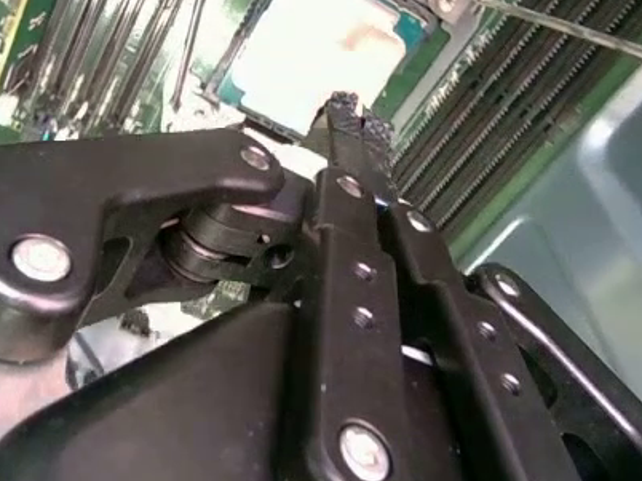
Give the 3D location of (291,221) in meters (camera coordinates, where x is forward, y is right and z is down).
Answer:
(0.111, -0.005, -0.003)

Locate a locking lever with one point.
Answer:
(566, 31)

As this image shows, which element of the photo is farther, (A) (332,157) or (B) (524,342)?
(A) (332,157)

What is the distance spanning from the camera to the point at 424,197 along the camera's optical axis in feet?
0.748

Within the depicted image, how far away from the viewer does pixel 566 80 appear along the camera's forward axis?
20.2cm

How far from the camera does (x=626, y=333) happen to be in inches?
6.75

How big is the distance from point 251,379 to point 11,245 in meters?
0.030

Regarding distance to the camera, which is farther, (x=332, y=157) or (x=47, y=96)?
(x=47, y=96)

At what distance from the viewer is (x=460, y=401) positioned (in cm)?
8.6

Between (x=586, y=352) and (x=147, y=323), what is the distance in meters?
0.194

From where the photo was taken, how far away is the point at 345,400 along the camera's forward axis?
68mm

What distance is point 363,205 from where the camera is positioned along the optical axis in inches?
4.56

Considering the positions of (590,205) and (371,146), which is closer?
(371,146)

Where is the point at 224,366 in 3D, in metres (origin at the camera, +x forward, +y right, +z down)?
(0.073, -0.011, 0.014)

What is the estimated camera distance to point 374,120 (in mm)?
159

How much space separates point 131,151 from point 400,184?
141 millimetres

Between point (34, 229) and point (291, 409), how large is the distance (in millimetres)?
35

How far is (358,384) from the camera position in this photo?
0.071 m
